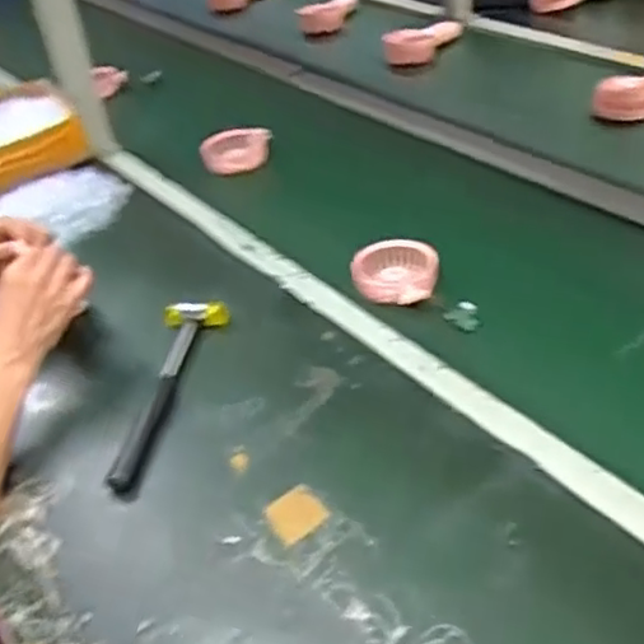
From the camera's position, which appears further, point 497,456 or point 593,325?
point 593,325

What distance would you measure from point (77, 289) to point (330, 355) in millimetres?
254

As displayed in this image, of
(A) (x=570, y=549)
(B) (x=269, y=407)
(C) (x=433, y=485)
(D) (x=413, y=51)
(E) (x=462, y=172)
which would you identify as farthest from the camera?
(D) (x=413, y=51)

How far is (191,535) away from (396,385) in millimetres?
225

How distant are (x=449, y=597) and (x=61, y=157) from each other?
34.12 inches

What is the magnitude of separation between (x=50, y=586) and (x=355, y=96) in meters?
0.973

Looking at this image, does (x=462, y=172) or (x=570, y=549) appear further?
(x=462, y=172)

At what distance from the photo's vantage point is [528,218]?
973mm

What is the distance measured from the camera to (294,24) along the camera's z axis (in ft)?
5.519

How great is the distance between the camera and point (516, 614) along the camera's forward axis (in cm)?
56.3

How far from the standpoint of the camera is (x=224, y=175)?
112.9cm

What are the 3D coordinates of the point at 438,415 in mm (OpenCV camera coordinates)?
(101, 81, 684)

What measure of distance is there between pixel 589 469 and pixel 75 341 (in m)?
0.531

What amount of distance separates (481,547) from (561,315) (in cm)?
31.0

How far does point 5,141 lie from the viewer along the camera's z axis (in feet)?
3.859

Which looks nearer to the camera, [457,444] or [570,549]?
[570,549]

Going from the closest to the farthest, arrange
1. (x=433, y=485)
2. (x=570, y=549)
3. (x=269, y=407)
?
(x=570, y=549)
(x=433, y=485)
(x=269, y=407)

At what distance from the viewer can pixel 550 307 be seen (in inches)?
32.40

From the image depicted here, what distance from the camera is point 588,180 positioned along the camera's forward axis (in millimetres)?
1020

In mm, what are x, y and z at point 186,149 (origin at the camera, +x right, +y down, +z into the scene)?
(-204, -259, 1217)

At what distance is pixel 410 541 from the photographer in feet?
1.973

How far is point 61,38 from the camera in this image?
1101mm

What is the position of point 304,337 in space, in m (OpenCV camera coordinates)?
(-0.017, 0.016, 0.804)
